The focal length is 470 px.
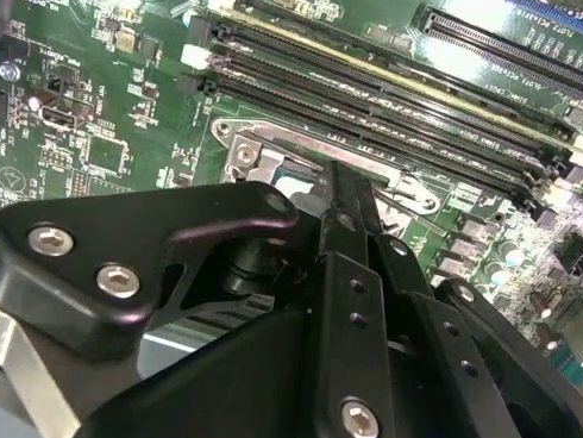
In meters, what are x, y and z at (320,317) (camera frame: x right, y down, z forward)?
(0.005, 0.017, 0.082)

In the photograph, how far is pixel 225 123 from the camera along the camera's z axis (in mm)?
196

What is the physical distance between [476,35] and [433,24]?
1.6 cm

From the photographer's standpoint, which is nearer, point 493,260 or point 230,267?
point 230,267

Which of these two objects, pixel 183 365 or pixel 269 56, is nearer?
pixel 183 365

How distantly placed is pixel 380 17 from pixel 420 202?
80 millimetres

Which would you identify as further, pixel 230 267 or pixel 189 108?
pixel 189 108

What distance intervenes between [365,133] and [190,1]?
0.274ft

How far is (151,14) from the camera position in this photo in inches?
7.05

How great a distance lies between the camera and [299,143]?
0.20 metres

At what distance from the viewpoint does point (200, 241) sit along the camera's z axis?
0.302ft

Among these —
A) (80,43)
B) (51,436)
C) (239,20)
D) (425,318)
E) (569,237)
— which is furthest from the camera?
(569,237)

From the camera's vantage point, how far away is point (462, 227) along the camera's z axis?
0.678 feet

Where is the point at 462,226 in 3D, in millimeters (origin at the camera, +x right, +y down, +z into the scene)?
(76, 3, 207)

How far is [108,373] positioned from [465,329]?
0.07 metres

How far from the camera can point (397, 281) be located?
0.360 ft

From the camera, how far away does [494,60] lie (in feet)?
0.55

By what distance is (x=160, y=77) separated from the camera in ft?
0.63

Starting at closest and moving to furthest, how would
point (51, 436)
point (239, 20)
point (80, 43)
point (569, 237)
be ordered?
point (51, 436)
point (239, 20)
point (80, 43)
point (569, 237)

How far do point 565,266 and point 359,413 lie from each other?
0.618ft

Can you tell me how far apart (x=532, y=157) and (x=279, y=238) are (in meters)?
0.13

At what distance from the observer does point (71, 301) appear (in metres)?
0.07

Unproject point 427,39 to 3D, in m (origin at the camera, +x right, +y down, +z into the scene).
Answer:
(0.051, -0.067, 0.174)
